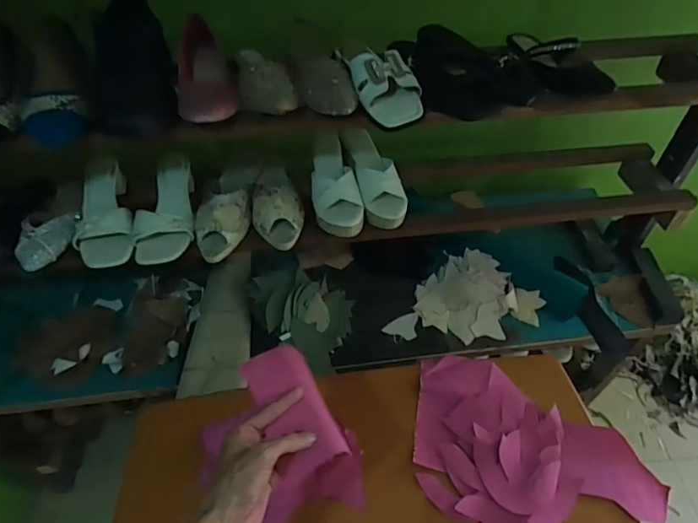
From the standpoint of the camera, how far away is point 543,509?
684mm

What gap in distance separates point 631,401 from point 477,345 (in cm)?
88.3

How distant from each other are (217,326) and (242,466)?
0.52m

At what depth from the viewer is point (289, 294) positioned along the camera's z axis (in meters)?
0.97

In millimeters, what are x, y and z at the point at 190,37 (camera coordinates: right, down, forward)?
(-245, -347, 752)

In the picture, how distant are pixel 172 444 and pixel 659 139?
1114 millimetres

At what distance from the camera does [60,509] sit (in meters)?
1.31

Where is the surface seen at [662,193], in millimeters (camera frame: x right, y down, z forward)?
(627, -136, 935)

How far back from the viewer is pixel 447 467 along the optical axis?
2.385 ft

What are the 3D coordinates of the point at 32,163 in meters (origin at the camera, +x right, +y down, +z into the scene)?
(-0.587, -0.183, 0.911)

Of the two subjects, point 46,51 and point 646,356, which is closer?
point 46,51

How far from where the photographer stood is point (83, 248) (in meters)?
0.81

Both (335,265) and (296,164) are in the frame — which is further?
(335,265)

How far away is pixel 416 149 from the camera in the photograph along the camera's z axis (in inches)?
47.46

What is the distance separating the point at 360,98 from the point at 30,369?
782mm

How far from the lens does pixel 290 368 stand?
1.985 feet

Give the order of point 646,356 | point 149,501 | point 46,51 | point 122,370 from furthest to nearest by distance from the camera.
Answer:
point 646,356
point 122,370
point 149,501
point 46,51

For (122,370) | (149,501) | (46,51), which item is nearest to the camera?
(46,51)

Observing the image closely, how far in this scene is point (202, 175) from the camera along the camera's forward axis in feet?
3.14

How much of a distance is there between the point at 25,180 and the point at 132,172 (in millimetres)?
194

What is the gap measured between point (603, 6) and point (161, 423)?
1.11 meters

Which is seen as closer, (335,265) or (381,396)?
(381,396)

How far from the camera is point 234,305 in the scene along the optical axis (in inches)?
38.58
